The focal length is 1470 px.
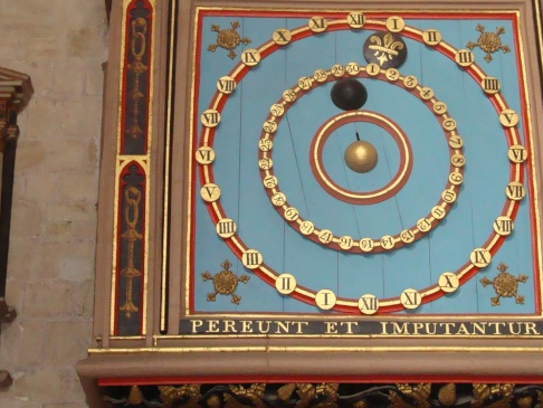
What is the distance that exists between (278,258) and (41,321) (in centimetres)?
128

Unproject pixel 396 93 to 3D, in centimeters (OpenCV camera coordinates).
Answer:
(59, -53, 695)

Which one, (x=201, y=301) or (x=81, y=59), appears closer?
(x=201, y=301)

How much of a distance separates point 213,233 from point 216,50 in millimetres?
942

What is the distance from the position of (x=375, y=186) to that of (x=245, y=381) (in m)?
1.13

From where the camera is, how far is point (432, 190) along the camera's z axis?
267 inches

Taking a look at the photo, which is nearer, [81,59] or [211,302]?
[211,302]

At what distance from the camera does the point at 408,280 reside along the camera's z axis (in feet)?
21.6

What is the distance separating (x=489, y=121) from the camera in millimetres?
6951

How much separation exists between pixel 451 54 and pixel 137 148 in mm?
1592

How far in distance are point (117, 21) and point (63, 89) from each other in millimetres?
745

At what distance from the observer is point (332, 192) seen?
22.1 ft

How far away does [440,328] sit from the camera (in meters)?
6.46

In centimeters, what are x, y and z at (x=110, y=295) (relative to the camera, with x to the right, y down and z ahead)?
(-70, 40, 644)

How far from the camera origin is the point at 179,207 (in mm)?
6673

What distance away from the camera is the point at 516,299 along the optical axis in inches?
258

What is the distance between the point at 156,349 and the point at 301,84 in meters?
1.47

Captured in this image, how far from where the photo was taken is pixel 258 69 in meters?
6.99

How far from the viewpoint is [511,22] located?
7.16m

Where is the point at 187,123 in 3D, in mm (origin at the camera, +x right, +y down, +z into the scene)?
(-393, -375, 6847)
